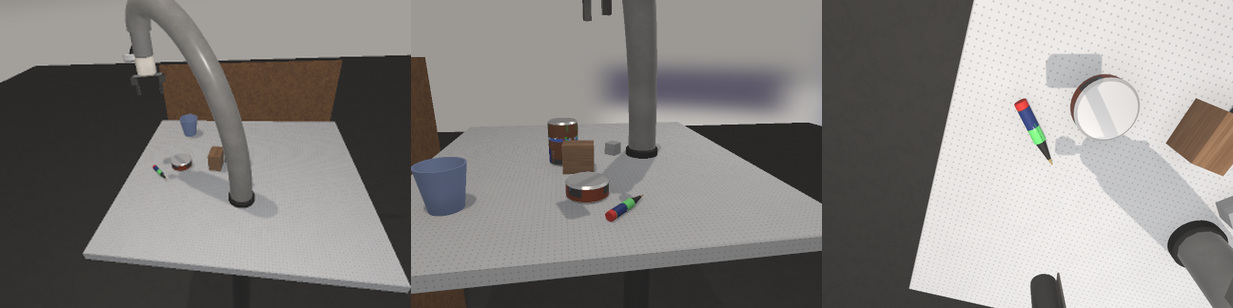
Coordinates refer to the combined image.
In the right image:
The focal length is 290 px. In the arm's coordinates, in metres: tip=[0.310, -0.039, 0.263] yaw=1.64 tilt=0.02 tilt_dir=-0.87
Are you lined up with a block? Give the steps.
Block: pixel (1212, 137)
Going straight down, the gripper lands at: (1051, 98)
Gap right in the picture ≈ 0.189 m
Gap up in the picture ≈ -0.026 m
Picture right, in the arm's axes = (cos(yaw), sin(yaw)) = (cos(1.64), sin(1.64)) = (-0.069, 0.998)
Picture up, in the arm's axes = (-sin(yaw), cos(yaw)) = (-0.998, -0.069)
Move = gap right × picture right + gap up × picture up = 0.189 × (-0.069, 0.998) + (-0.026) × (-0.998, -0.069) = (0.013, 0.190) m
Target = tip + move = (0.310, -0.039) + (0.013, 0.190) = (0.323, 0.151) m
Length of the move = √(0.013² + 0.190²) = 0.190 m
Lined up (within 0.02 m)? 0.190 ≥ 0.02, so no
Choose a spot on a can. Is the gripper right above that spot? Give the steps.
Can: pixel (1104, 107)
Going straight down, the gripper lands at: (1051, 98)
Gap right in the picture ≈ 0.065 m
Gap up in the picture ≈ -0.002 m
Picture right, in the arm's axes = (cos(yaw), sin(yaw)) = (cos(1.64), sin(1.64)) = (-0.069, 0.998)
Picture up, in the arm's axes = (-sin(yaw), cos(yaw)) = (-0.998, -0.069)
Move = gap right × picture right + gap up × picture up = 0.065 × (-0.069, 0.998) + (-0.002) × (-0.998, -0.069) = (-0.002, 0.065) m
Target = tip + move = (0.310, -0.039) + (-0.002, 0.065) = (0.308, 0.026) m
Length of the move = √((-0.002)² + 0.065²) = 0.065 m
Lined up (within 0.02 m)? 0.065 ≥ 0.02, so no
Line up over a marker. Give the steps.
Marker: pixel (1032, 126)
Going straight down, the gripper lands at: (1051, 98)
Gap right in the picture ≈ -0.025 m
Gap up in the picture ≈ -0.035 m
Picture right, in the arm's axes = (cos(yaw), sin(yaw)) = (cos(1.64), sin(1.64)) = (-0.069, 0.998)
Picture up, in the arm's axes = (-sin(yaw), cos(yaw)) = (-0.998, -0.069)
Move = gap right × picture right + gap up × picture up = -0.025 × (-0.069, 0.998) + (-0.035) × (-0.998, -0.069) = (0.037, -0.023) m
Target = tip + move = (0.310, -0.039) + (0.037, -0.023) = (0.347, -0.062) m
Length of the move = √(0.037² + (-0.023)²) = 0.044 m
Lined up already (within 0.02 m)? 0.044 ≥ 0.02, so no
